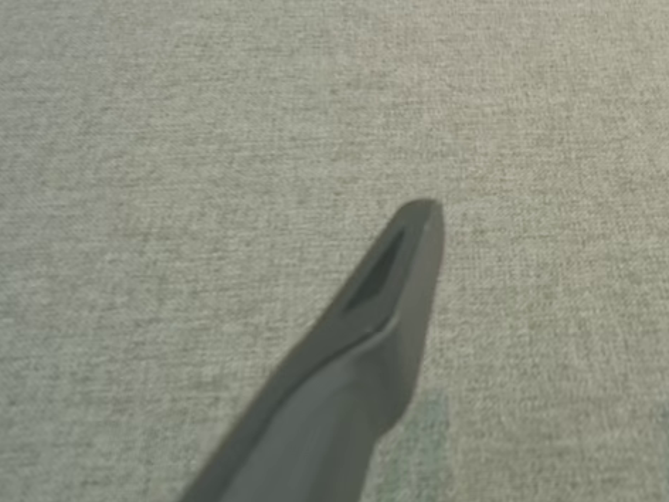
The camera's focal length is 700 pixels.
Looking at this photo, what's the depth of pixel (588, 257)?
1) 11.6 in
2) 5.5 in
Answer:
2) 5.5 in
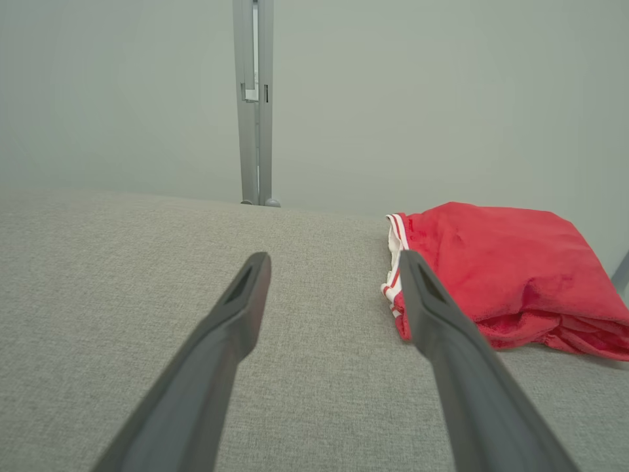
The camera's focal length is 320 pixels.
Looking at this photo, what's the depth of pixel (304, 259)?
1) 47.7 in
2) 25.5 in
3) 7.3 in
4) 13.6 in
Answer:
4) 13.6 in
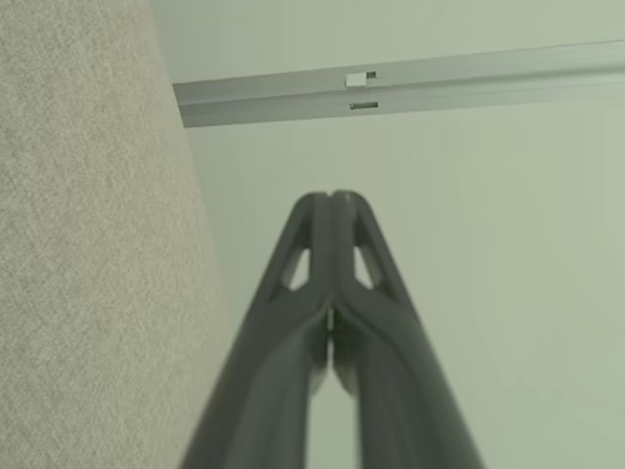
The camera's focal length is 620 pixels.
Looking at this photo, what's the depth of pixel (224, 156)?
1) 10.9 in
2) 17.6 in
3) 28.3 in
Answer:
3) 28.3 in
